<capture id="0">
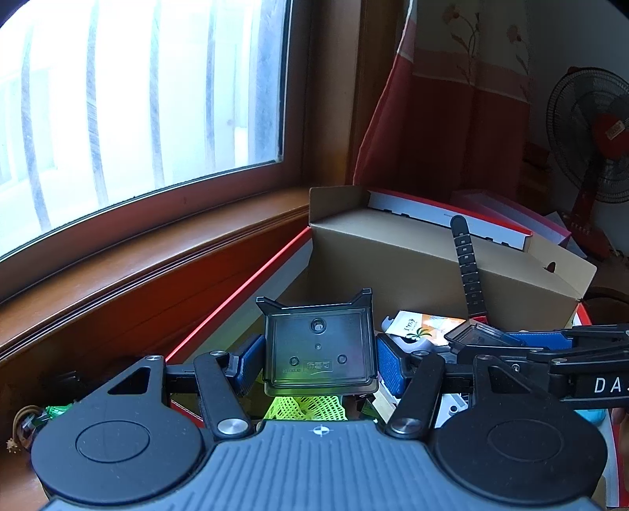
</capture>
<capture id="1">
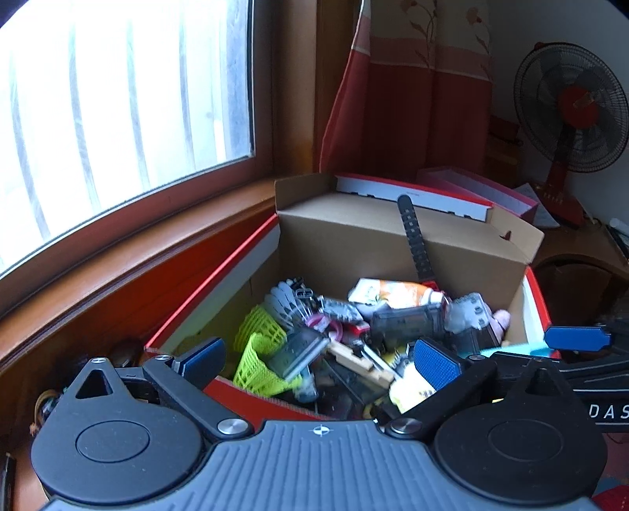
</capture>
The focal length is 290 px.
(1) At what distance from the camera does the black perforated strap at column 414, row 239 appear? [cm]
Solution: Close to 32.7 centimeters.
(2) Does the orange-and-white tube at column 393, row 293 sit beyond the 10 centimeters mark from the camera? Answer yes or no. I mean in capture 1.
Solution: Yes.
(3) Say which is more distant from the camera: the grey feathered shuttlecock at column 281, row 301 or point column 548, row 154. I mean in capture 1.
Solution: Point column 548, row 154 is further.
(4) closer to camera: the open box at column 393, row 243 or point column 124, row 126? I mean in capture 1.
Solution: the open box at column 393, row 243
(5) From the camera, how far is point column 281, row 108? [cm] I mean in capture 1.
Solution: It's roughly 50.9 centimeters from the lens.
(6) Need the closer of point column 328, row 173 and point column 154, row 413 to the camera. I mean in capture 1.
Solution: Going with point column 154, row 413.
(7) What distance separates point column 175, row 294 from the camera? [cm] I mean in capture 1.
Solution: Looks like 37.2 centimeters.
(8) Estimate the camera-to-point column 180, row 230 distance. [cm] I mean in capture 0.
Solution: 35.7 centimeters.
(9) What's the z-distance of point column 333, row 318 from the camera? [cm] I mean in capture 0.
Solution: About 14.8 centimeters from the camera.
